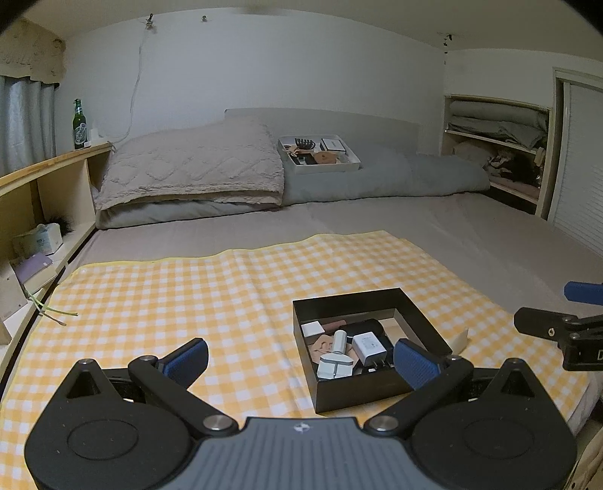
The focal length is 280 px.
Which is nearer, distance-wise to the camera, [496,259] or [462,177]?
[496,259]

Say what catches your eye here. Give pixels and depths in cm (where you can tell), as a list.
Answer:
- cream strip (462, 337): 41.9 cm
- white charger plug (369, 345): 38.9 cm
- black open box (418, 320): 42.0 cm
- yellow checked cloth (189, 294): 56.9 cm
- wooden shelf (57, 162)
- green bottle (78, 124)

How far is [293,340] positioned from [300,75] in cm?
127.2

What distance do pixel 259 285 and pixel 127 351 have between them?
311 mm

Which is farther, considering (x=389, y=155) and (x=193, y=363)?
(x=389, y=155)

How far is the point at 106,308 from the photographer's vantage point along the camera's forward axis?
18.90 inches

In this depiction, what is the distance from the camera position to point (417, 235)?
0.861 m

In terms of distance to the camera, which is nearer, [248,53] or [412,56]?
[248,53]

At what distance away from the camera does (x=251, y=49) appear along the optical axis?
1.005 metres

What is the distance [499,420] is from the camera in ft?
0.158

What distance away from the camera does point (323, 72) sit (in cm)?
115.7

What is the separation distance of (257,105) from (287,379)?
1231mm

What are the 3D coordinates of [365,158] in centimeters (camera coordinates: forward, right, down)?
(121.4, 30.2, -52.7)

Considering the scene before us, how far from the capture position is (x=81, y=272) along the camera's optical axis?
1.871ft

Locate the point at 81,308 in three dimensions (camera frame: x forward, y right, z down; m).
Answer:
(0.463, -0.465, 0.077)

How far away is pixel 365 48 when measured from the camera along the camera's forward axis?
112.9 centimetres

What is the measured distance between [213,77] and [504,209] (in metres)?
1.564

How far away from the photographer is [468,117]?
51.35 inches
